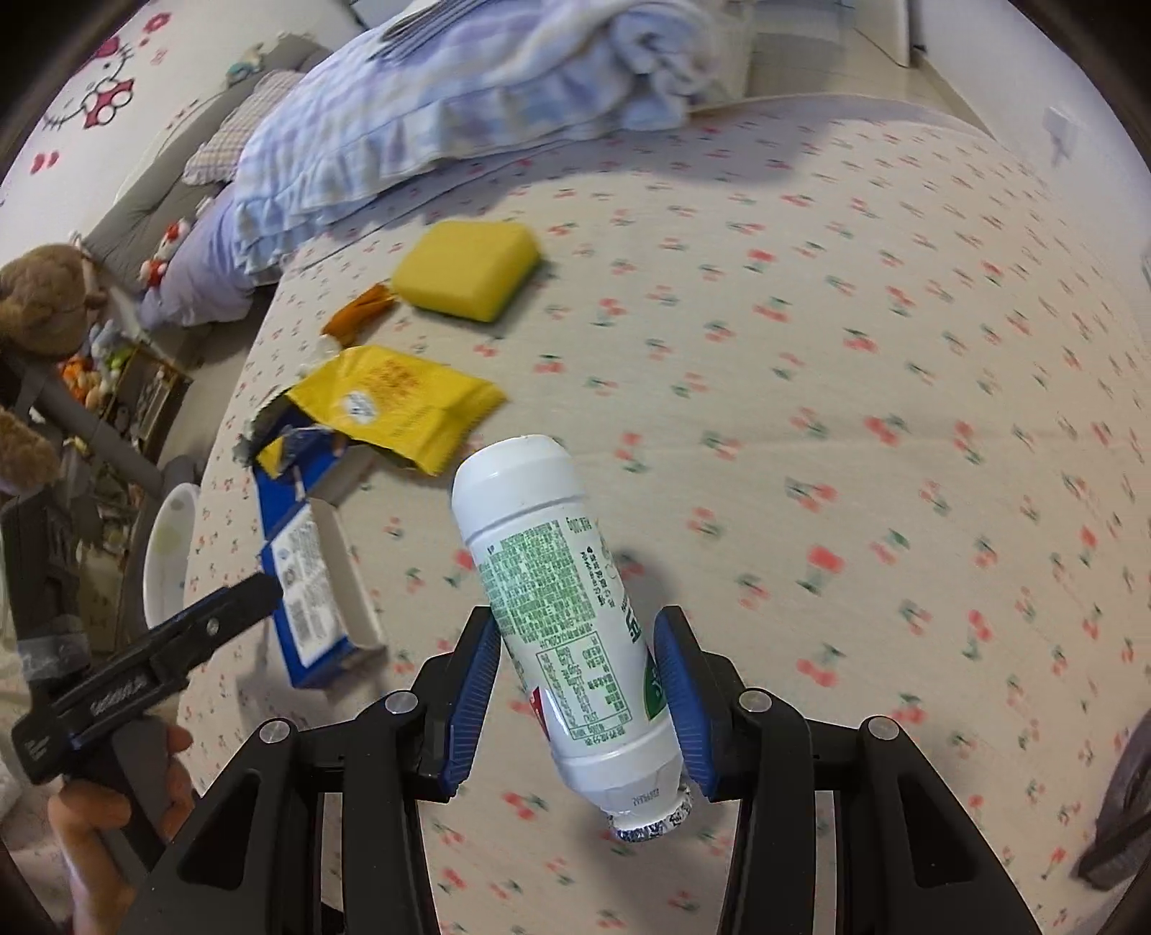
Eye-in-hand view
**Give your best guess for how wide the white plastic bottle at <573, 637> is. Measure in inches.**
1.3 inches

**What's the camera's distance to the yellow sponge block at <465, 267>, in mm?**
215 millimetres

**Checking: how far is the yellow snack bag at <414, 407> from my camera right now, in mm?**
212 millimetres

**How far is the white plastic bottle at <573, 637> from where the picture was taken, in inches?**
3.9 inches

